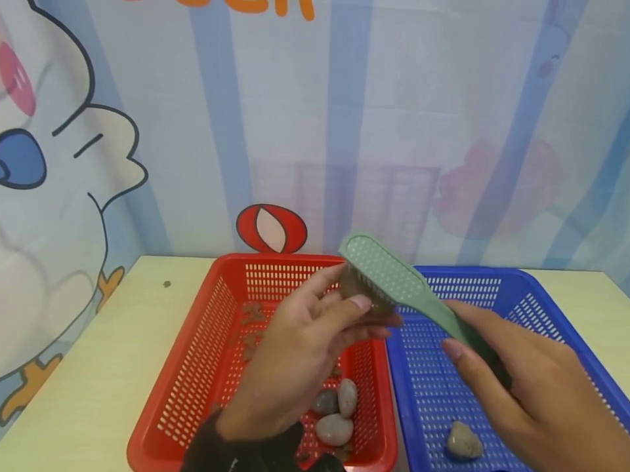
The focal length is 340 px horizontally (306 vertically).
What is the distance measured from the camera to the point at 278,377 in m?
0.227

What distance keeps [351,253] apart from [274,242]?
0.428 meters

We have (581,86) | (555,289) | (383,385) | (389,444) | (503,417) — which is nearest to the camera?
(503,417)

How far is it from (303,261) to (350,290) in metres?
0.319

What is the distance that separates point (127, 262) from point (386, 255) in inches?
22.83

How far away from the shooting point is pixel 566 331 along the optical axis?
45.7 cm

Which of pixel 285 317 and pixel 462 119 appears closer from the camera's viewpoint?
pixel 285 317

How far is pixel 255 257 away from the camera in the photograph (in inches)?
22.90

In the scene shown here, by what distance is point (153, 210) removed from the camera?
0.664 m

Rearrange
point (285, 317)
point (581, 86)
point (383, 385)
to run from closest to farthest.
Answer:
point (285, 317), point (383, 385), point (581, 86)

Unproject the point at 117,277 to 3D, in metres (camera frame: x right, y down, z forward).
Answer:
(-0.366, 0.086, 0.650)

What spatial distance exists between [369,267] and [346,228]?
1.274 ft

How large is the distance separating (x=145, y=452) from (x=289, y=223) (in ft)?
1.416

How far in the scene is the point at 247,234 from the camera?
68.8cm

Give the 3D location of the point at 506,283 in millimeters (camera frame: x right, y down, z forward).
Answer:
(326, 89, 562)

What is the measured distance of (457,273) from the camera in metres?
0.572

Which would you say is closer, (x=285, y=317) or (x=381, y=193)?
(x=285, y=317)

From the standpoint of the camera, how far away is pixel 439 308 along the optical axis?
253 mm

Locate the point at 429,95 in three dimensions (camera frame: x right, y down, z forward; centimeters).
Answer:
(17.0, -23.0, 49.6)

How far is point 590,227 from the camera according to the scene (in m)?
0.638

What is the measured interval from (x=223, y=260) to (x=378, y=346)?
0.284 meters

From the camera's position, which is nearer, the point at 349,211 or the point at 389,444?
the point at 389,444

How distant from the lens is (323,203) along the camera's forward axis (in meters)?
0.631
